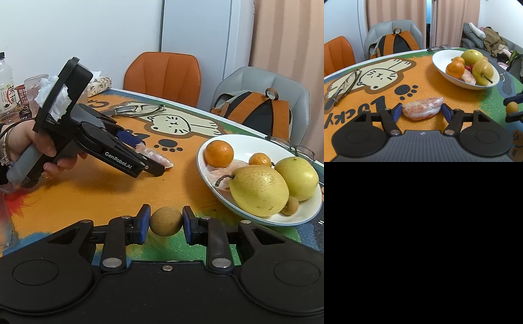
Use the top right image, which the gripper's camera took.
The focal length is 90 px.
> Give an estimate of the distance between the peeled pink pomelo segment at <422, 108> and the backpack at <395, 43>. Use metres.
The 3D distance between the peeled pink pomelo segment at <422, 108> and the backpack at <395, 43> comes to 0.564 metres.
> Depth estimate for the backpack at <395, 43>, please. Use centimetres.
Along the camera's viewing axis, the backpack at <395, 43> is 57.2 centimetres out.
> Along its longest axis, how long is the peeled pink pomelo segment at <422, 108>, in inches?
The overall length of the peeled pink pomelo segment at <422, 108> works out to 2.6 inches.
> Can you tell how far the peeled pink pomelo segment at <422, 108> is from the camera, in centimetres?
The range from the camera to the peeled pink pomelo segment at <422, 108> is 13.8 centimetres.
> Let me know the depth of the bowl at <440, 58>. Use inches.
In this image, the depth of the bowl at <440, 58> is roughly 10.7 inches.
